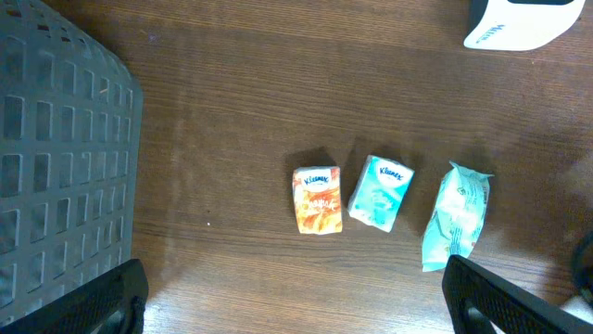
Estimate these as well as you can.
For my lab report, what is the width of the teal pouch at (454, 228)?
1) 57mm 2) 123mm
1
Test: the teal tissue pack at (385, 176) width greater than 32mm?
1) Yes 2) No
1
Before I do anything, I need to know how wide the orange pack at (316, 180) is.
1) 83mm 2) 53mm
2
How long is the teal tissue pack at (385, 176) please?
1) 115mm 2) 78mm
2
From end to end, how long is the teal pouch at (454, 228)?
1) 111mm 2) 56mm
1
